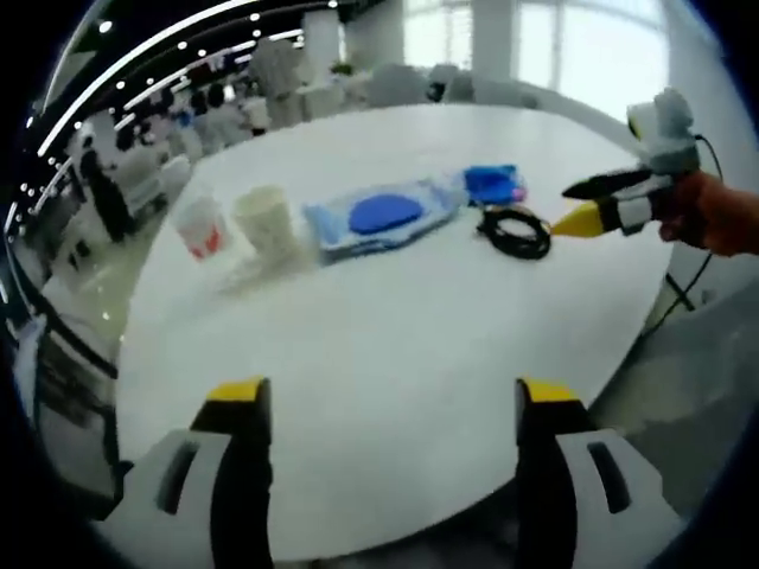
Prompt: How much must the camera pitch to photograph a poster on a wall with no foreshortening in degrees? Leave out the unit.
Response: 50

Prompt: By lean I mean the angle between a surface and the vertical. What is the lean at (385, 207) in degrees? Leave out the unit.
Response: 88

